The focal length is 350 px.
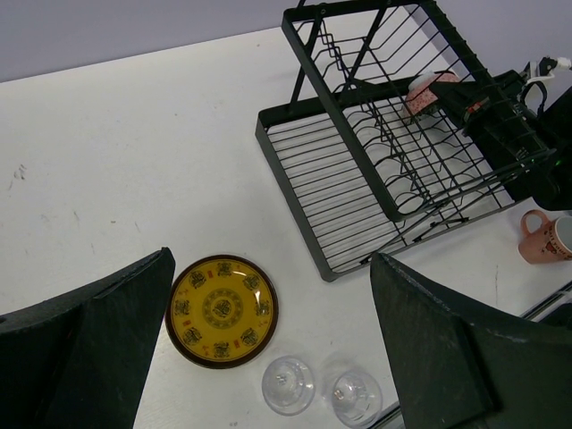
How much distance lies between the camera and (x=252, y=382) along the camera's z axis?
0.46 m

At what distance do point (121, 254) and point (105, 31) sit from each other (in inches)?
14.48

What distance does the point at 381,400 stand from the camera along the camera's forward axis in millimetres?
481

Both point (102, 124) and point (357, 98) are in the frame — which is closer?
point (102, 124)

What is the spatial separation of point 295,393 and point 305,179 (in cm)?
32.3

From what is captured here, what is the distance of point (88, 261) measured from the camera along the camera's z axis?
1.575ft

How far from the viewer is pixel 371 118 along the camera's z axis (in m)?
0.64

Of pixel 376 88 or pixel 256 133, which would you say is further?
pixel 376 88

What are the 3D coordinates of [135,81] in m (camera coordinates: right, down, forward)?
(-0.261, -0.236, 0.606)

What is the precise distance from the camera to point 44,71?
575 mm

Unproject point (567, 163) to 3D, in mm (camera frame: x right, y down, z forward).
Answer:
(370, -71, 453)

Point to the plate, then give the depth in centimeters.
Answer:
(221, 310), 48.5 centimeters

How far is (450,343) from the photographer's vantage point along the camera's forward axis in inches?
3.06

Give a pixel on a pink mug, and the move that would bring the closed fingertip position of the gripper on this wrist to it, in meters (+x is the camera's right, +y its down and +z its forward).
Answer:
(547,237), offset (0.427, 0.015, 0.406)

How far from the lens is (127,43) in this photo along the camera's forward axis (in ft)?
1.97

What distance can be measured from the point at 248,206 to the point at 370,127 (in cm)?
27.6

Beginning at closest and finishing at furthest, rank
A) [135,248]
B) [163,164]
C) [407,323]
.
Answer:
[407,323] → [135,248] → [163,164]

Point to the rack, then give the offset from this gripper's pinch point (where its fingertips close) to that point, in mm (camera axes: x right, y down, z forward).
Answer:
[393,152], offset (204, -135, 485)

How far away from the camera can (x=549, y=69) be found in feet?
1.72

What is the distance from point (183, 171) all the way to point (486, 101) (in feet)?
1.55
